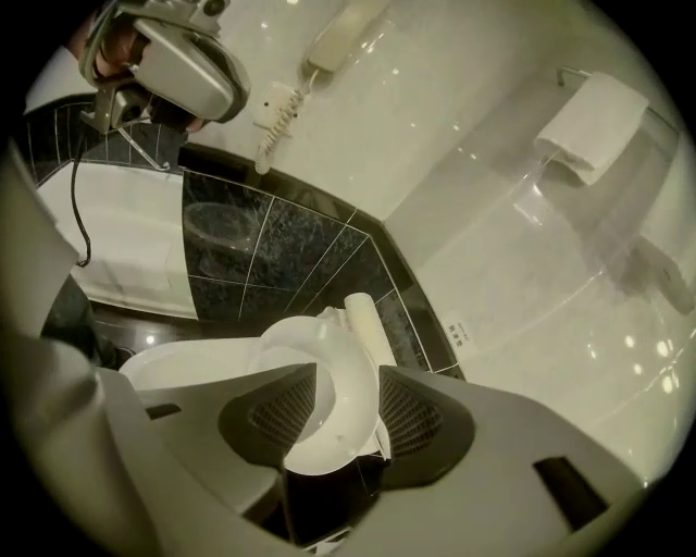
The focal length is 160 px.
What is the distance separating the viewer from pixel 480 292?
0.276 m

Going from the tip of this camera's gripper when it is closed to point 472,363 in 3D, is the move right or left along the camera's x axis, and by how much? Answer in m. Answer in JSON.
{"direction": "right", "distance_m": 0.249}

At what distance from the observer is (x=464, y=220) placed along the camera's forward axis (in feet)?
1.031

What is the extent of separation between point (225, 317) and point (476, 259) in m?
1.063

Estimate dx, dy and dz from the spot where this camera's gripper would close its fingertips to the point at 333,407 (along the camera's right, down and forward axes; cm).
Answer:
(-2.3, 17.6, 15.7)

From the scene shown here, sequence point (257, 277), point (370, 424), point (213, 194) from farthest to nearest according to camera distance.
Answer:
point (257, 277) → point (213, 194) → point (370, 424)

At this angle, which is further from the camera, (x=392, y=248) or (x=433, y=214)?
(x=392, y=248)

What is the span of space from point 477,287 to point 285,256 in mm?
553

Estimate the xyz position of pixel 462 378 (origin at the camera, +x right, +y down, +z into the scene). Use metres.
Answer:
(0.229, 0.190, 0.268)

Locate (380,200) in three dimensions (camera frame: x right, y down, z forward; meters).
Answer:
(0.091, -0.247, 0.453)

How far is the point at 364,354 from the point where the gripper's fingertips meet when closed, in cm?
16.1

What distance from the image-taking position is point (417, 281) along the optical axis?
399mm

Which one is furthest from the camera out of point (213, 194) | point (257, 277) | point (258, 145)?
point (257, 277)

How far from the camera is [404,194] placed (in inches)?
17.64

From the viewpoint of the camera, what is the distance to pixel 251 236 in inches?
17.20

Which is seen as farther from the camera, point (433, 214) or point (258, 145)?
point (433, 214)

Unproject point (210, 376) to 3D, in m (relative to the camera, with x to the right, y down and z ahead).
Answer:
(-0.444, 0.297, 0.392)

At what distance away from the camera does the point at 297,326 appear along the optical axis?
362mm

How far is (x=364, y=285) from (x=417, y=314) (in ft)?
0.701

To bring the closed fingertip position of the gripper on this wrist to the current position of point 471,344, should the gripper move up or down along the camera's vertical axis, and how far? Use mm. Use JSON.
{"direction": "down", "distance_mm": 66}

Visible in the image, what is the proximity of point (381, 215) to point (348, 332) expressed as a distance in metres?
0.388

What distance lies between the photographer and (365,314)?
434mm

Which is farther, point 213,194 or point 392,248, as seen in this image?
point 392,248

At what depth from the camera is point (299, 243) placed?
1.683ft

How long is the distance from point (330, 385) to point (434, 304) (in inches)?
11.14

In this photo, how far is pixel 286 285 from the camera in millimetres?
680

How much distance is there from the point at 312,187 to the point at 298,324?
335 mm
